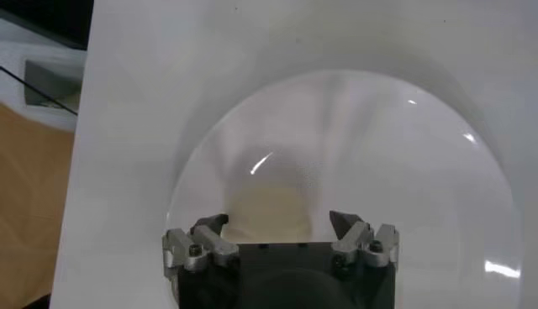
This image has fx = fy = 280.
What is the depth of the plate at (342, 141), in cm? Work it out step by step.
Actual size ≈ 30.8 cm
Edges: (212, 129), (520, 235)
Size in pixels = √((520 − 212)² + (235 − 129)²) = 326 px
Distance = focal length × actual size ÷ size in pixels = 280 × 30.8 ÷ 326 = 26.5 cm
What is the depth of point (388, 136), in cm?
26.8
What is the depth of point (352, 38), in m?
0.280
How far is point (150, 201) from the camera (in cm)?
26.3
